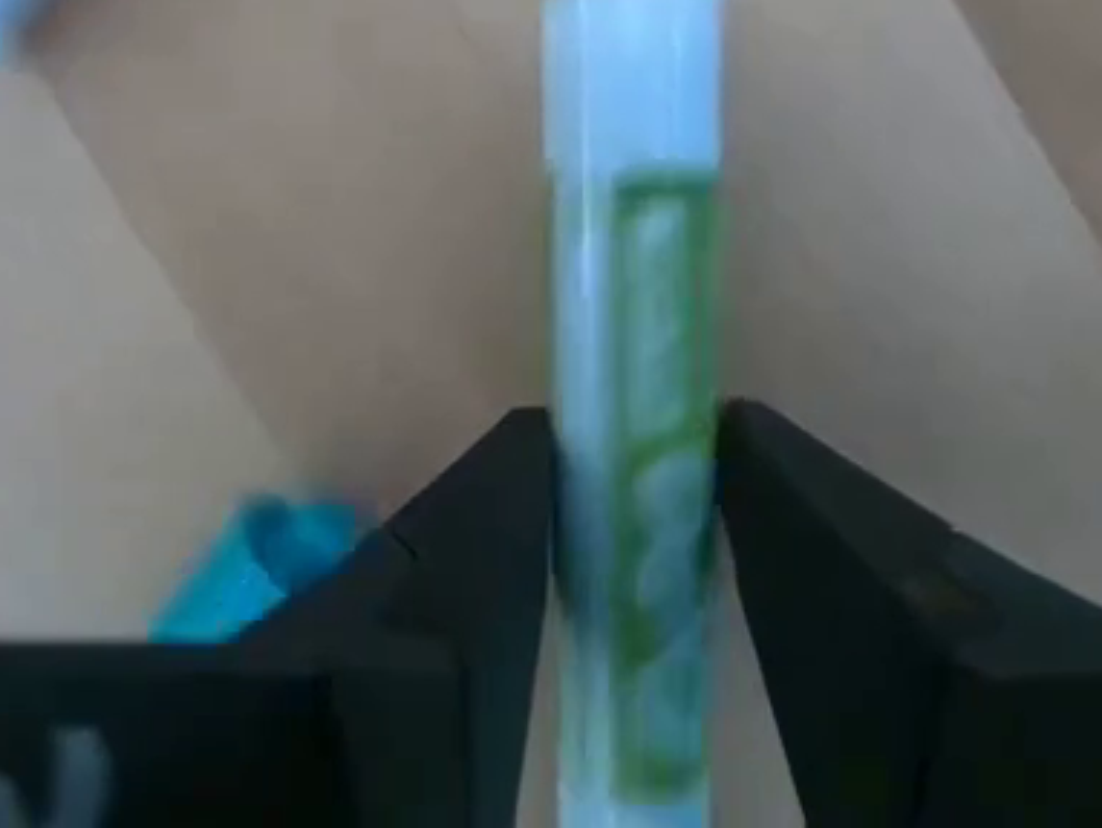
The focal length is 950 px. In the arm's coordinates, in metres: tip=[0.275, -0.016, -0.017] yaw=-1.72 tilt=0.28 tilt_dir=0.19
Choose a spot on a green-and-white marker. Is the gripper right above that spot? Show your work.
Green-and-white marker: at (633, 367)
Where the gripper would land: (649, 469)
Offset right in the picture ≈ -0.001 m
Offset up in the picture ≈ 0.015 m
Picture right, in the arm's axes = (cos(yaw), sin(yaw)) = (cos(-1.72), sin(-1.72)) = (-0.149, -0.989)
Picture up, in the arm's axes = (-sin(yaw), cos(yaw)) = (0.989, -0.149)
Move = offset right × picture right + offset up × picture up = -0.001 × (-0.149, -0.989) + 0.015 × (0.989, -0.149) = (0.015, -0.001) m
New position = tip + move = (0.275, -0.016) + (0.015, -0.001) = (0.290, -0.017) m
Distance to move = √(0.015² + (-0.001)²) = 0.015 m
Lined up (within 0.02 m)? 0.015 < 0.02, so yes
